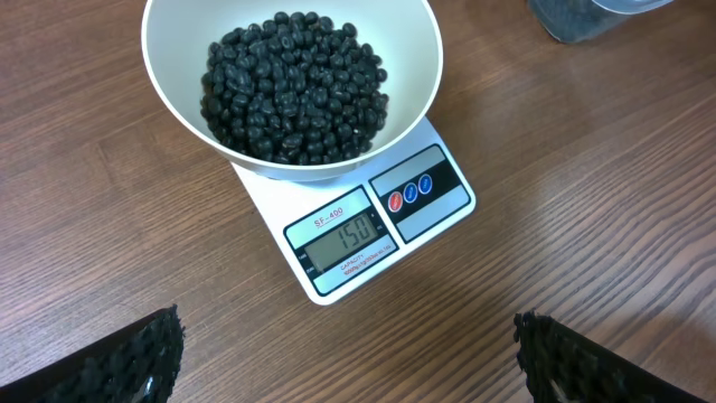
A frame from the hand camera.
Which is farther out, point (147, 382) or point (468, 170)?
point (468, 170)
Which is farther out, point (83, 373) or point (224, 216)?
point (224, 216)
depth of point (165, 320)
(in centimeters) Round it.
roughly 9 centimeters
How far away from the viewer does point (167, 282) sit? (in centimeters) Round it.
roughly 25 centimeters
What's the depth of point (36, 24) in this frame? (in centimeters) Round it.
roughly 29 centimeters
So how far is point (147, 382) from point (36, 24)? (in centimeters) Round it.
roughly 35 centimeters
